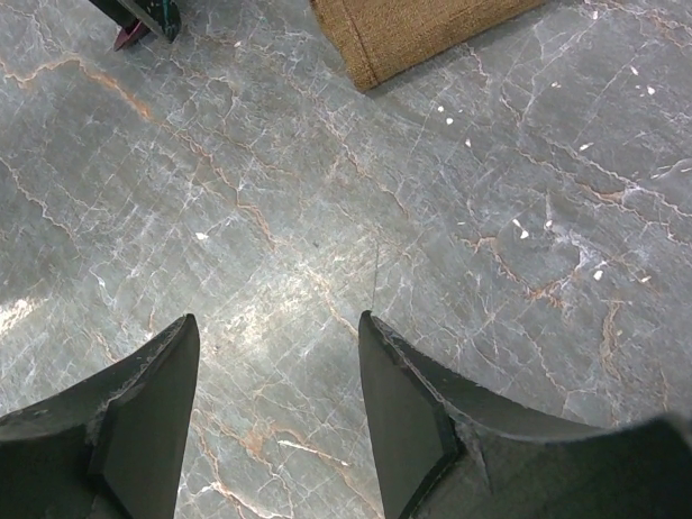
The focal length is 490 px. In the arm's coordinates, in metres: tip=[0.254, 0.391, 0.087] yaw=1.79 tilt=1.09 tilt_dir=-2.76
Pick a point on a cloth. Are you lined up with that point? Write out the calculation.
Cloth: at (385, 34)
Spot straight below the gripper: (331, 337)
Offset right in the picture ≈ 0.032 m
Offset up in the picture ≈ 0.129 m
Picture right, in the arm's axes = (cos(yaw), sin(yaw)) = (cos(1.79), sin(1.79)) = (-0.217, 0.976)
Picture up, in the arm's axes = (-sin(yaw), cos(yaw)) = (-0.976, -0.217)
Move = offset right × picture right + offset up × picture up = 0.032 × (-0.217, 0.976) + 0.129 × (-0.976, -0.217) = (-0.133, 0.003) m
Target = tip + move = (0.254, 0.391) + (-0.133, 0.003) = (0.121, 0.394) m
Distance to move = √((-0.133)² + 0.003²) = 0.133 m
Lined up (within 0.02 m)? 0.133 ≥ 0.02, so no
